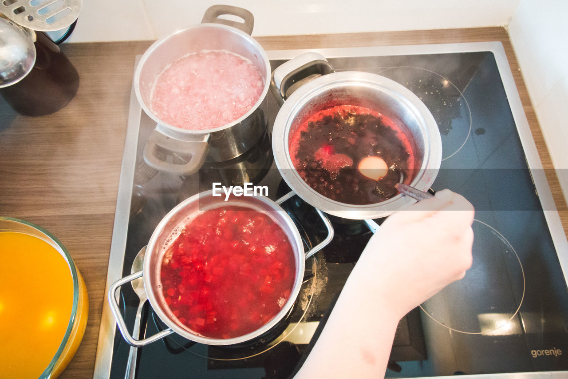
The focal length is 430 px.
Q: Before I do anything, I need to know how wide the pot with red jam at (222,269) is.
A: It measures about 17.9 cm.
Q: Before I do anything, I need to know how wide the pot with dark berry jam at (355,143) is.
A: It measures about 22.1 cm.
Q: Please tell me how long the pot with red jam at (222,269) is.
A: close to 27.1 cm
